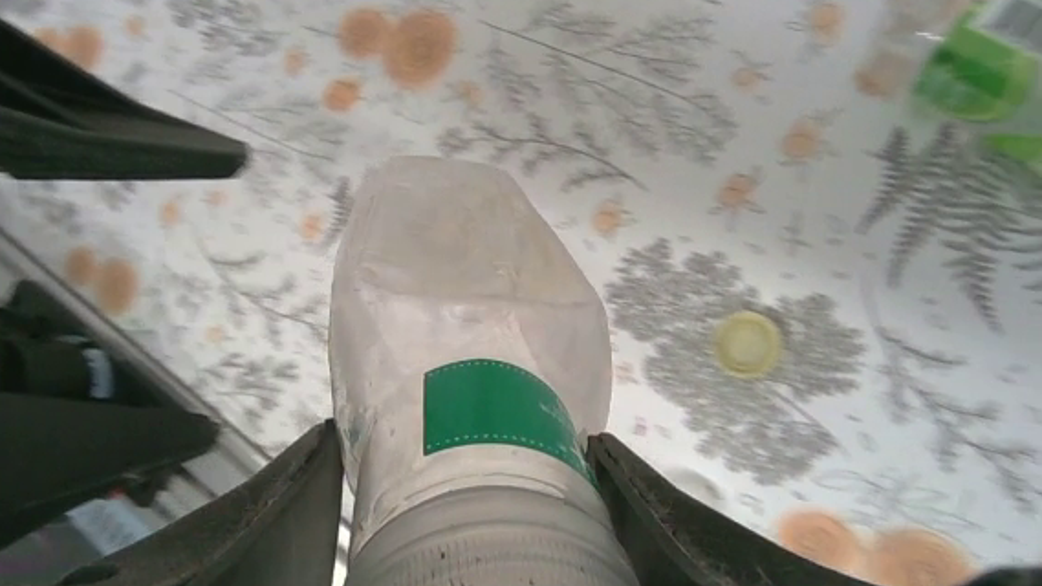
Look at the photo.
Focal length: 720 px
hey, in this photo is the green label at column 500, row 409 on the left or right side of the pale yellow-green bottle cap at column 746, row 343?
left

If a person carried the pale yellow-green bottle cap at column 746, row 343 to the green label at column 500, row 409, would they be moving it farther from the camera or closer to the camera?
closer

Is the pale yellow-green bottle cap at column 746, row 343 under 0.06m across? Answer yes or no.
yes

